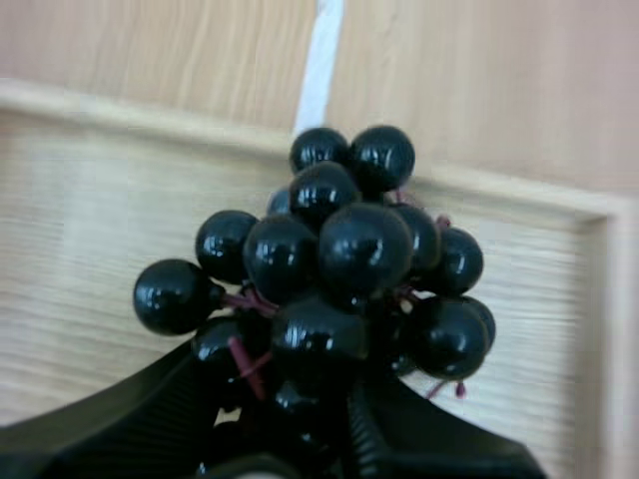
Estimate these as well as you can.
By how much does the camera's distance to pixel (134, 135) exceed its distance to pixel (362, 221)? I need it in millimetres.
approx. 124 mm

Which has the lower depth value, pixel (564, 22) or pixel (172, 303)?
pixel (172, 303)

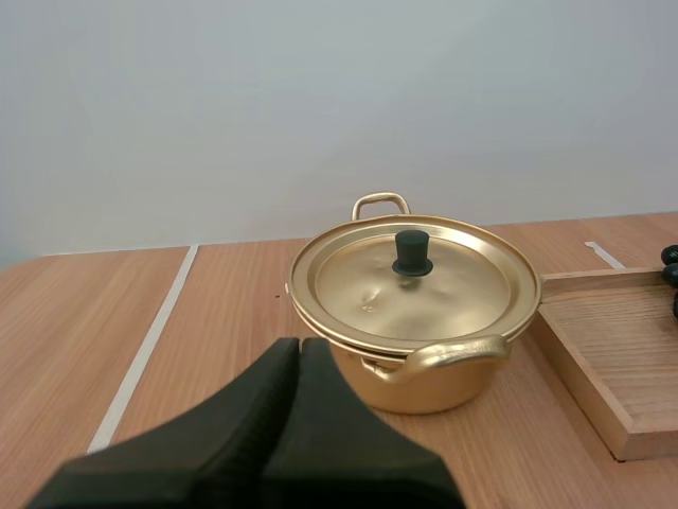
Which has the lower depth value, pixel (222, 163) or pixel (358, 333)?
pixel (358, 333)

